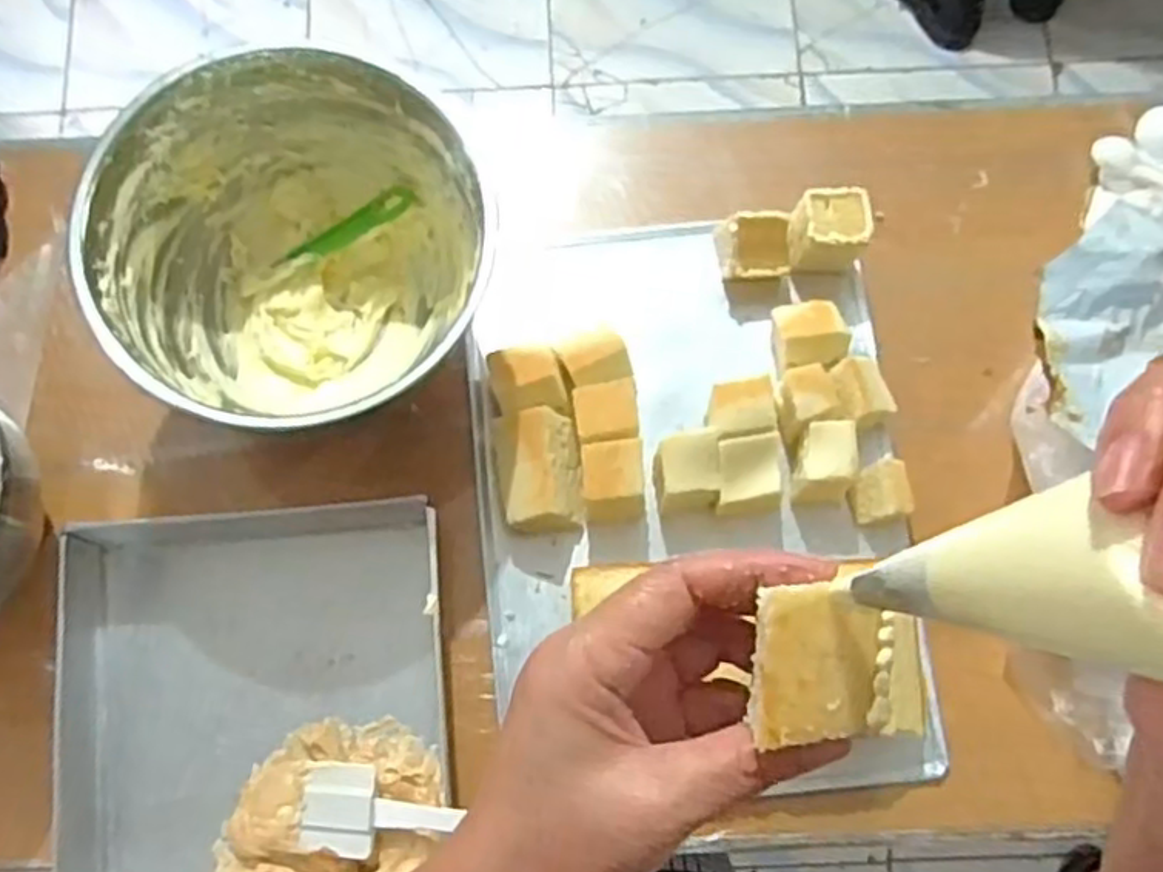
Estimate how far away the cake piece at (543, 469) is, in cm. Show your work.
Opposite edges: (539, 405), (538, 533)
Real span ≈ 7.6 cm
Apparent span = √((539 - 538)² + (533 - 405)²) = 128 px
Focal length ≈ 920 px
Distance = focal length · real span / apparent span = 920 · 7.6 / 128 = 54.6 cm
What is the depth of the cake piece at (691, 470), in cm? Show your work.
Opposite edges: (687, 429), (687, 511)
Real span ≈ 4.8 cm
Apparent span = 511 - 429 = 82 px
Distance = focal length · real span / apparent span = 920 · 4.8 / 82 = 53.9 cm
